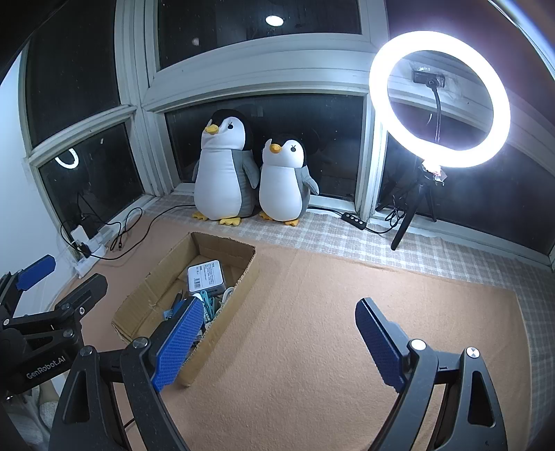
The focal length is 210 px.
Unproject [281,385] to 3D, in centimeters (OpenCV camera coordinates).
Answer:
(0.4, 20.6, 25.5)

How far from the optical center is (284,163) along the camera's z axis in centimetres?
45.6

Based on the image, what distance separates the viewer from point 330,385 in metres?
0.248

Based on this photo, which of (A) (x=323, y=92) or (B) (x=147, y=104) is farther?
(B) (x=147, y=104)

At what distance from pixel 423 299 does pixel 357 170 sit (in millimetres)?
357

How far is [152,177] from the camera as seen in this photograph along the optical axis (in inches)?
27.02

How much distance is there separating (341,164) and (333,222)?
15.8 centimetres

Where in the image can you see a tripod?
[438,97]

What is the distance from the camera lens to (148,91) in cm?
47.9

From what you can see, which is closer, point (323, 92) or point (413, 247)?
point (323, 92)

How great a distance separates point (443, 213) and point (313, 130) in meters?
0.438

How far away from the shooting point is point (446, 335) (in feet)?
0.878

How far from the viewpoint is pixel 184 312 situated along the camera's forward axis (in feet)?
0.302

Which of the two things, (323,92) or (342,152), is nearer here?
(323,92)

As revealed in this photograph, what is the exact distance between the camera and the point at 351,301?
14.02 inches

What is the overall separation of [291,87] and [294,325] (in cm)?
49.5

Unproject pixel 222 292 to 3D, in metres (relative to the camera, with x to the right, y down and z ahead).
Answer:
(-0.103, 0.095, 0.374)

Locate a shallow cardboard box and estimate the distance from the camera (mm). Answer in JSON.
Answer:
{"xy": [242, 277], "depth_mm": 336}

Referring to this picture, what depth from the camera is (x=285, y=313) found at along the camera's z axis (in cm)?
35.1

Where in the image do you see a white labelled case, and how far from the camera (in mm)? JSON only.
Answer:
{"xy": [205, 273], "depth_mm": 384}
